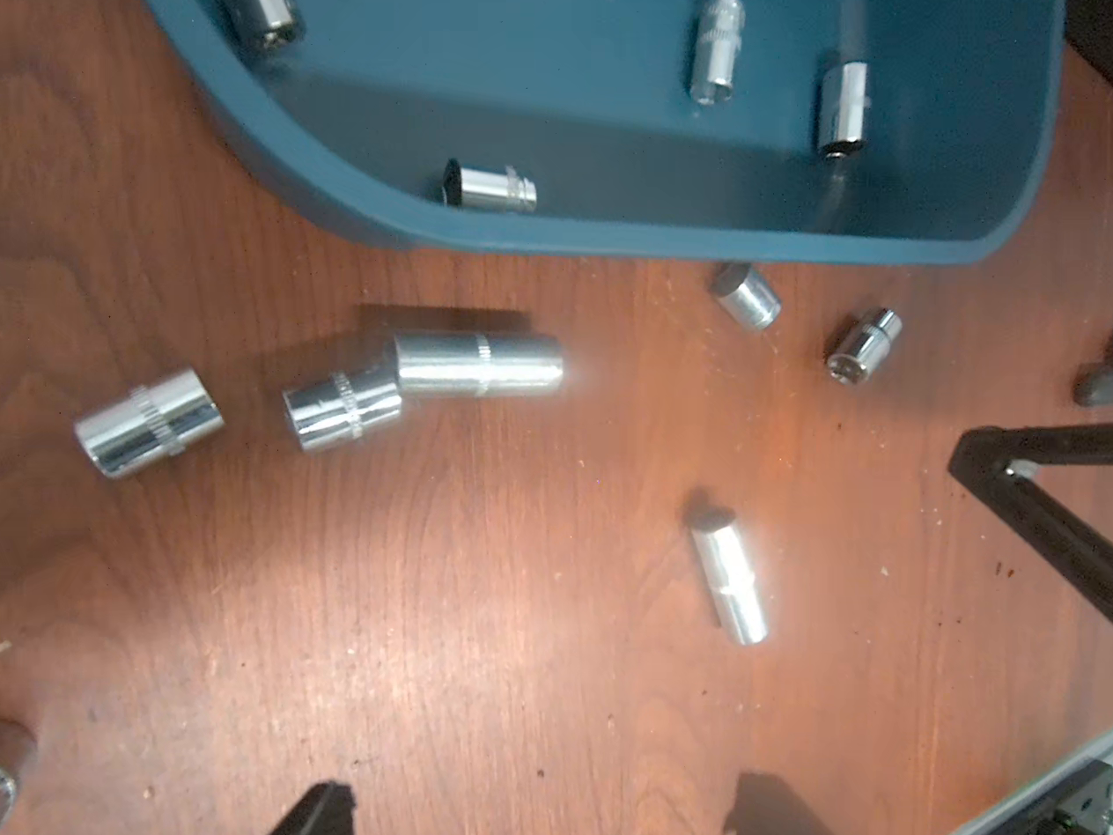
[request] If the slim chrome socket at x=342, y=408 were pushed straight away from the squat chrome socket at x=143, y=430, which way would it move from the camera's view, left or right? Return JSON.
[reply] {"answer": "right"}
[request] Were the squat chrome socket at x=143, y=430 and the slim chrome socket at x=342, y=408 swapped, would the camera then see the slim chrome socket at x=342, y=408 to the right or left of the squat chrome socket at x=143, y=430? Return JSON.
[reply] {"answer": "left"}
